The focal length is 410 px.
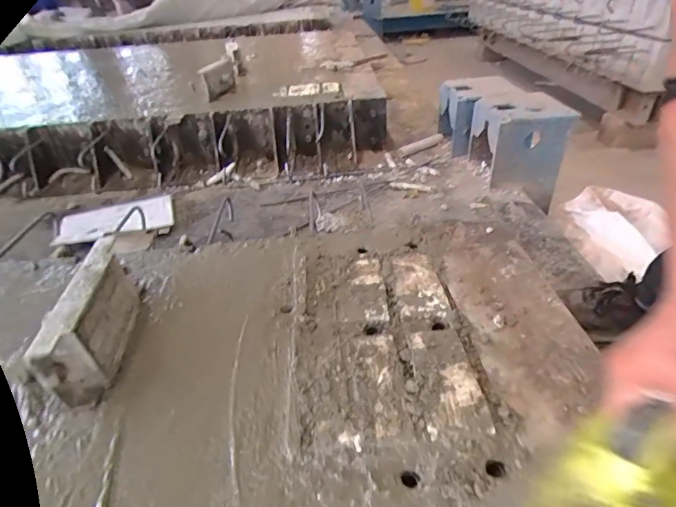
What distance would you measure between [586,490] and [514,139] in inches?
39.22

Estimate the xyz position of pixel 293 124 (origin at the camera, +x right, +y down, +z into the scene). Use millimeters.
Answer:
(-146, -428, 1363)

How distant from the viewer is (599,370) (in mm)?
452

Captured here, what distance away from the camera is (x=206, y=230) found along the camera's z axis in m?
1.089

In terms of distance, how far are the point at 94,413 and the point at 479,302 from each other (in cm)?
48.5

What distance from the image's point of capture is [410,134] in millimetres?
1658

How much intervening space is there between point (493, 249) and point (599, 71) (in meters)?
1.776

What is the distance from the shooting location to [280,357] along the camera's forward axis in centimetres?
50.3

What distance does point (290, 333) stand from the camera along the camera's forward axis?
534 millimetres

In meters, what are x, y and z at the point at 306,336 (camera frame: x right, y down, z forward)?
(-0.040, 0.106, 0.525)

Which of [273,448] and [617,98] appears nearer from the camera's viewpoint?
[273,448]

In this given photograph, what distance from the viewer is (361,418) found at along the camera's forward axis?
1.376ft

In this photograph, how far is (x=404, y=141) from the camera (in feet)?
5.306

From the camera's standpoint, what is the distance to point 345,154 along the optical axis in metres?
1.443

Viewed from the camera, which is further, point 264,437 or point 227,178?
point 227,178

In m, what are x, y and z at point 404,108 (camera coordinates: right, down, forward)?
(0.313, -0.684, 1.939)

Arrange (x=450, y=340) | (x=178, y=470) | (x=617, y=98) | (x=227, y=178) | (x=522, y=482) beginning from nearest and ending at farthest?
(x=522, y=482)
(x=178, y=470)
(x=450, y=340)
(x=227, y=178)
(x=617, y=98)

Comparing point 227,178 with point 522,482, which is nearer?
point 522,482

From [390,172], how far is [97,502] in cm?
113.1

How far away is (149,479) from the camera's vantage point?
394mm

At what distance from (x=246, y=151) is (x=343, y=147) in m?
0.343

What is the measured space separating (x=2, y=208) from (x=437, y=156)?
1434 millimetres

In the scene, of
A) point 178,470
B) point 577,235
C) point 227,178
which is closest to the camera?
point 178,470
